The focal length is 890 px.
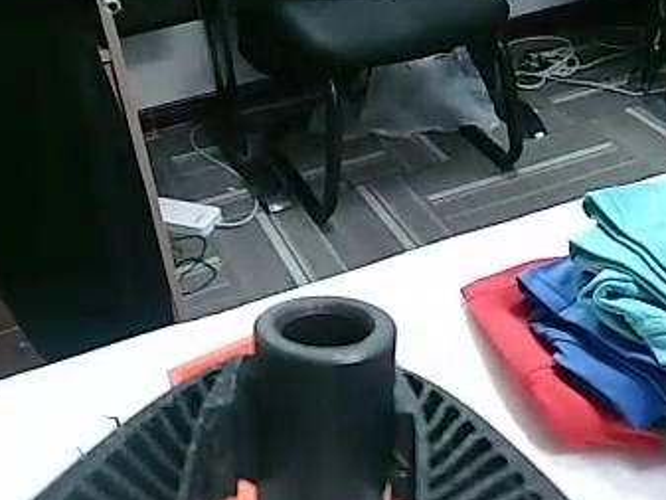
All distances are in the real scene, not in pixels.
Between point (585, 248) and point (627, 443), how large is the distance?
0.11m

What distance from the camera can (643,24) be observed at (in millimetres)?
2235

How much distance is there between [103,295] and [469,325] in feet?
1.83

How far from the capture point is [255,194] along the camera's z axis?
1.82 meters

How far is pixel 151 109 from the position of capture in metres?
1.98

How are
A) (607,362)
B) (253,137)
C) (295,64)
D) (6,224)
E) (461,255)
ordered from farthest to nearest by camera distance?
(253,137), (295,64), (6,224), (461,255), (607,362)

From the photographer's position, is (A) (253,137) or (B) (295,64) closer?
(B) (295,64)

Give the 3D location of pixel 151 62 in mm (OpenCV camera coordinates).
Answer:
(-389, -402, 1919)

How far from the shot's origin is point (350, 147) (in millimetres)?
1936

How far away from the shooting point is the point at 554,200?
1698 millimetres

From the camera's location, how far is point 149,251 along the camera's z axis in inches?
39.33

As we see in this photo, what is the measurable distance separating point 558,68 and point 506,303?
1.70 metres

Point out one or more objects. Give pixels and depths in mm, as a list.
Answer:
- sleeve [327,457]: 129 mm

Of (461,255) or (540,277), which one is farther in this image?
(461,255)

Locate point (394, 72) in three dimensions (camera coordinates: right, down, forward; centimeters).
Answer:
(14.1, -41.0, 204.7)

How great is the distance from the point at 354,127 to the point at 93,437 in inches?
61.23

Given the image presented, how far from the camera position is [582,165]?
178.4cm

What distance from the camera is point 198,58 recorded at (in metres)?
1.94
